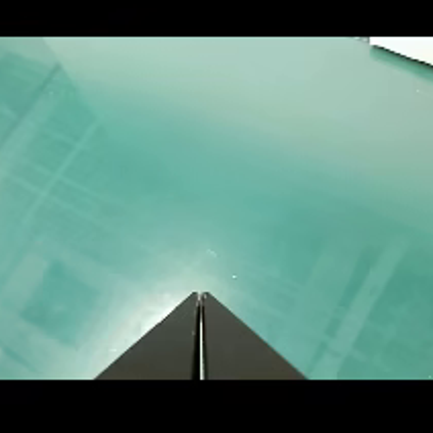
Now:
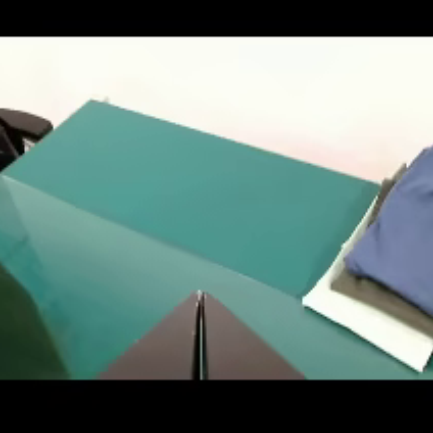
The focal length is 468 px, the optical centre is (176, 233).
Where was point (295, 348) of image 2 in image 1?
[348, 103]
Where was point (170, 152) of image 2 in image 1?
out of view
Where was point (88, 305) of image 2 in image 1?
[87, 90]
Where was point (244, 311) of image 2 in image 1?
[280, 68]
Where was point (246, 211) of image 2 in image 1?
out of view
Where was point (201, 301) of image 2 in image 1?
on the gripper
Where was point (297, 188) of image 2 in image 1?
out of view
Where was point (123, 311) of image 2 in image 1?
[129, 91]
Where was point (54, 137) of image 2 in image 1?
out of view
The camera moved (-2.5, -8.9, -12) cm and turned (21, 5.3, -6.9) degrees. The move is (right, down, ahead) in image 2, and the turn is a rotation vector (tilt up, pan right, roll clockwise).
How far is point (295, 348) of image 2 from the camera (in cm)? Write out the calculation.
In image 1: (348, 103)
Lens distortion: small
Corrected for the turn = (348, 103) rotated by (-21, -5.3, 6.9) degrees = (300, 297)
Shift in y = 297 - 348 = -51 px
Pixels from centre = 297 - 233 = 64 px
Depth = (focal length * move down - pixels from centre * move ahead) / shift = (468 * (-8.9) - 64 * (-12)) / (-51) = (-4165.2 - (-768)) / (-51) = -3397.2 / (-51) = 66.6 cm
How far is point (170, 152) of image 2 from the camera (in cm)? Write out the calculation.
In image 1: out of view, so can't triangulate
Depth: about 101.8 cm
